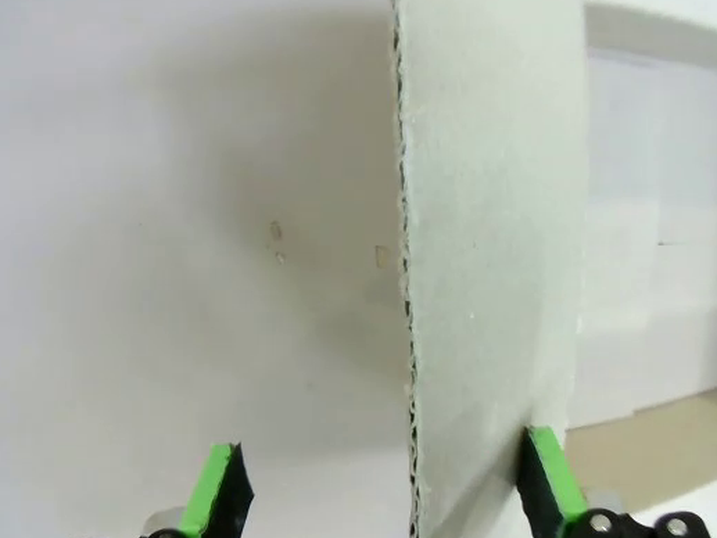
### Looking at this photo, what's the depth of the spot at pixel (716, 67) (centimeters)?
25.5 cm or so.

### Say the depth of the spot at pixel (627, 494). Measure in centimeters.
The spot at pixel (627, 494) sits about 23.8 cm away.

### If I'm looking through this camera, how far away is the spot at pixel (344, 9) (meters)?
That's 0.236 m.

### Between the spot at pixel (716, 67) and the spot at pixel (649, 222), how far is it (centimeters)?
My estimate is 12.1 cm.

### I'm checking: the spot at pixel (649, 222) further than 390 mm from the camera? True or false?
False

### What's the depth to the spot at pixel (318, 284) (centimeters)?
The spot at pixel (318, 284) sits about 26.9 cm away.

